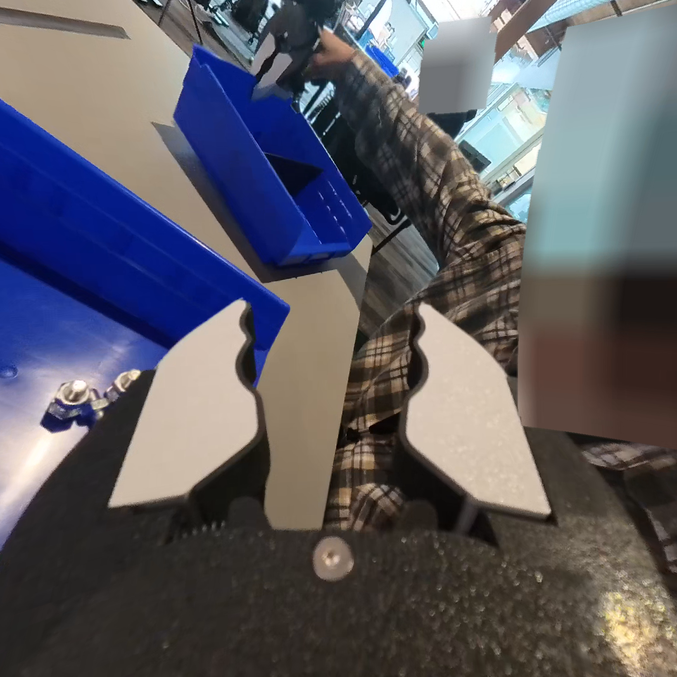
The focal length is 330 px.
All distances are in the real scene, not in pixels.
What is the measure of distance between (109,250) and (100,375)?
9.9cm

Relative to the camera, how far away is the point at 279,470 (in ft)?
1.063

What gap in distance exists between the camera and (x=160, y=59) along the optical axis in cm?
58.5

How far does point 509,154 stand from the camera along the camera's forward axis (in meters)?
4.714

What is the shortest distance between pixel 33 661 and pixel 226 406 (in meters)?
0.045

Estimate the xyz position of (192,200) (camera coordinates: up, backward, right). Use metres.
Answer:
(0.188, -0.443, -0.197)

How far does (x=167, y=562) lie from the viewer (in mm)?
49

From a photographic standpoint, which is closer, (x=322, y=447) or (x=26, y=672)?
(x=26, y=672)

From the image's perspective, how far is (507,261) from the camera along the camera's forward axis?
44.0 centimetres

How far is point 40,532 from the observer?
0.056 meters

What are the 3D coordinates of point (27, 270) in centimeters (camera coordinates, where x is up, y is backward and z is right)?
(5.4, -25.8, -24.5)

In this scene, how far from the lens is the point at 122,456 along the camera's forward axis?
0.221 ft

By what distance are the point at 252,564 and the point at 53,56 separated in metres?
0.624

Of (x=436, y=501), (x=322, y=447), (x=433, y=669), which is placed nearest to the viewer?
(x=433, y=669)

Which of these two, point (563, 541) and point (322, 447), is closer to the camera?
point (563, 541)

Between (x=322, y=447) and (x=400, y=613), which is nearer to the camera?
(x=400, y=613)

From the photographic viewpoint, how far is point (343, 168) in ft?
7.118

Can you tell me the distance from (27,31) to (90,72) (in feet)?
0.213

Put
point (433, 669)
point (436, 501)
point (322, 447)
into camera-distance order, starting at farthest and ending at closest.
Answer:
point (322, 447) > point (436, 501) > point (433, 669)

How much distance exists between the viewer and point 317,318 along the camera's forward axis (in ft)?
1.642

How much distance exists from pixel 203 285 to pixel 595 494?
0.281 m

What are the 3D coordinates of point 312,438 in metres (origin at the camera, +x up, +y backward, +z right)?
(-0.110, -0.372, -0.029)

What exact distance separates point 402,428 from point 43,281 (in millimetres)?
319
